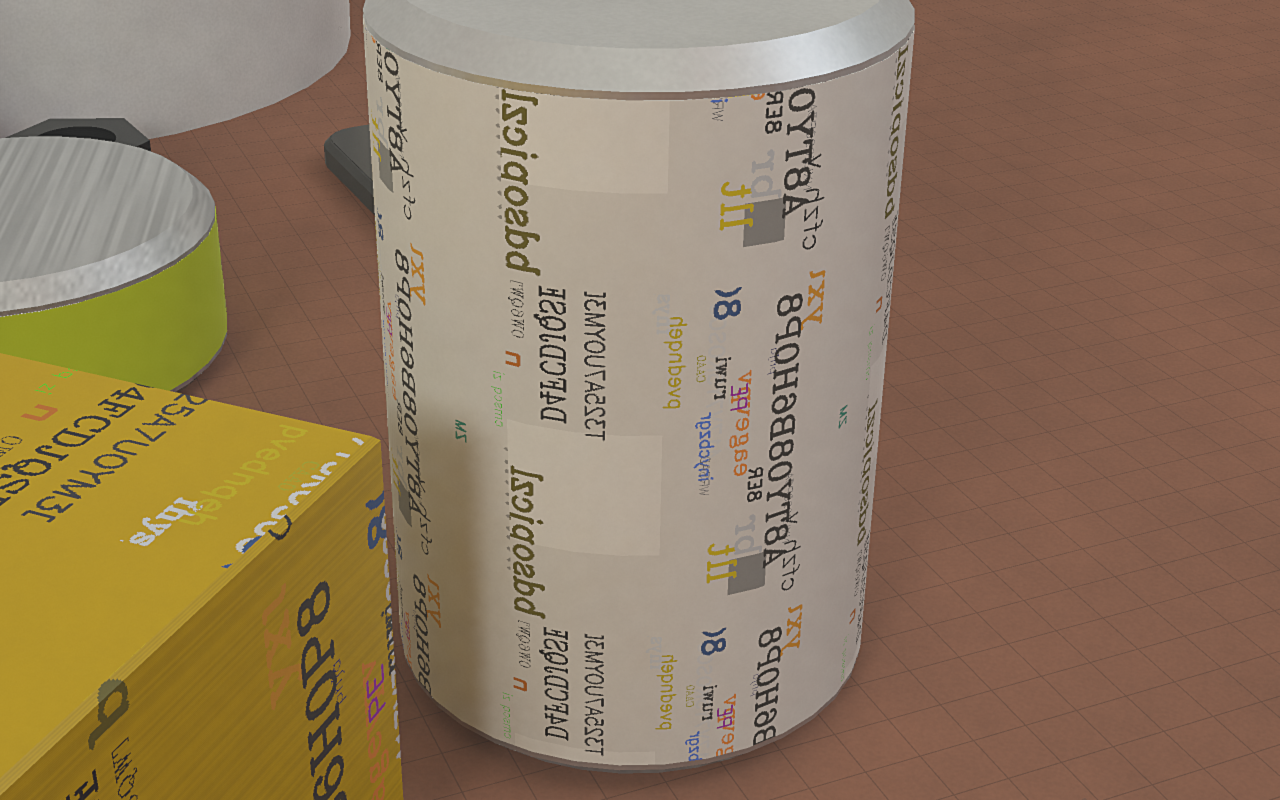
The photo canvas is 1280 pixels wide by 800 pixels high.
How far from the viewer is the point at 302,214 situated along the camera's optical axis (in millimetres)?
450

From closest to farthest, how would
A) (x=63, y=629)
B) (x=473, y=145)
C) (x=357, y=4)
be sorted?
(x=63, y=629) → (x=473, y=145) → (x=357, y=4)

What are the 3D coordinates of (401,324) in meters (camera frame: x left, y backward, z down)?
(0.033, -0.248, -0.010)

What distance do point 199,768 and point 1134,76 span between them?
1.428 feet

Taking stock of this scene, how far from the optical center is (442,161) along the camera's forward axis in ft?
0.744

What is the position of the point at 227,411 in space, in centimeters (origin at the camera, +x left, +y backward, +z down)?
(4.9, -21.7, 0.1)

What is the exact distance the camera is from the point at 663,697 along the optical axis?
25.6 cm

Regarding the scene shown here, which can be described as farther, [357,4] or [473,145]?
[357,4]

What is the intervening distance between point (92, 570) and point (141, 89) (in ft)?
1.067

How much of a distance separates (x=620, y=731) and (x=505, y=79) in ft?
0.315

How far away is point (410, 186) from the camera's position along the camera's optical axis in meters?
0.234

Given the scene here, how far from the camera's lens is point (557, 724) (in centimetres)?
26.0

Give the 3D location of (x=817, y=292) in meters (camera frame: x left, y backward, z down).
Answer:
(-0.023, -0.234, -0.014)

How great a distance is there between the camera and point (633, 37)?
0.218m

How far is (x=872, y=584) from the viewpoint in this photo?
311 mm

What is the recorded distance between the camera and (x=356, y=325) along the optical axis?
39.6cm

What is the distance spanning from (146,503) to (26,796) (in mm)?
44

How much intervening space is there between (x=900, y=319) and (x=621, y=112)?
198 millimetres

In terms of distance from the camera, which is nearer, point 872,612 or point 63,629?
point 63,629

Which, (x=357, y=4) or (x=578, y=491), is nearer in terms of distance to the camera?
(x=578, y=491)

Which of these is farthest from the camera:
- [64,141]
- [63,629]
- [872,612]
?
[64,141]

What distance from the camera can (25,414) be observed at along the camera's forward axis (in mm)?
216
